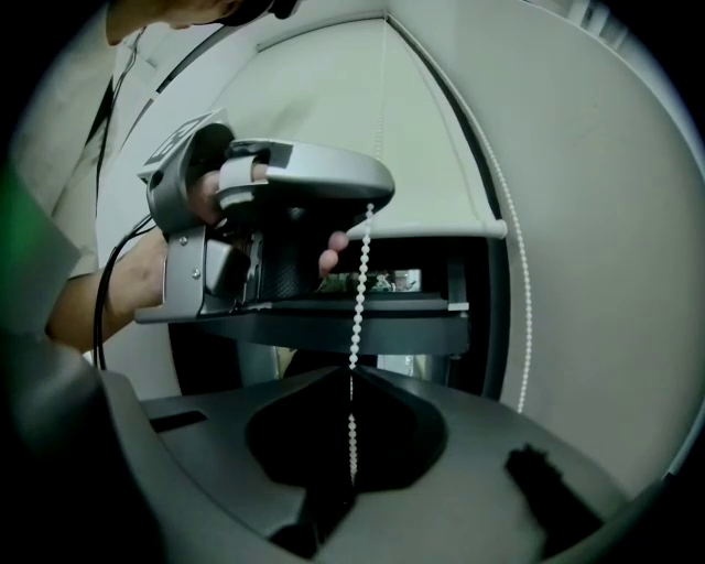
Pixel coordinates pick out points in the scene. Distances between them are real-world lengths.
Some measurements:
point x=470, y=154 distance from point x=452, y=311: 23.9cm
point x=338, y=331 camera distance: 25.9cm
point-to-point distance point x=263, y=156–point x=491, y=346: 32.1cm
